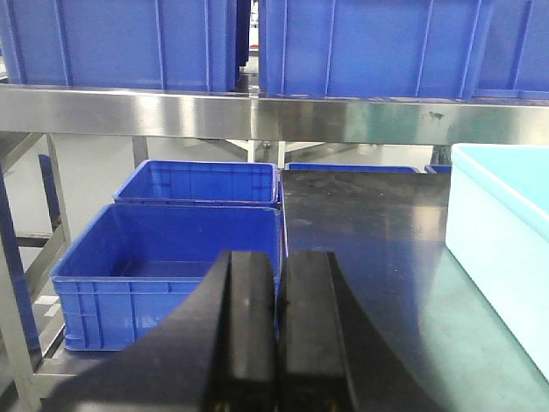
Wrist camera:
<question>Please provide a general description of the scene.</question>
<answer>Several plastic bins, most of them dark blue, are arranged on and around a metal rack. A pale blue container stands at the right side of the view. Dark, blurred gripper fingers extend upward from the bottom of the image.</answer>
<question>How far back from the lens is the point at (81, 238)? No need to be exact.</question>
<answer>about 91 cm</answer>
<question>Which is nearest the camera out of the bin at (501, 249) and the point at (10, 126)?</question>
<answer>the bin at (501, 249)</answer>
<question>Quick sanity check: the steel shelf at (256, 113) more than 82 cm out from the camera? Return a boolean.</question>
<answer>false</answer>
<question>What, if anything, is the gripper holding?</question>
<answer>Nothing visible.</answer>
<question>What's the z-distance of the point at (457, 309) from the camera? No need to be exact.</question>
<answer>about 34 cm</answer>
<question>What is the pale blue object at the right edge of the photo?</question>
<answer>It appears to be a plastic bin.</answer>
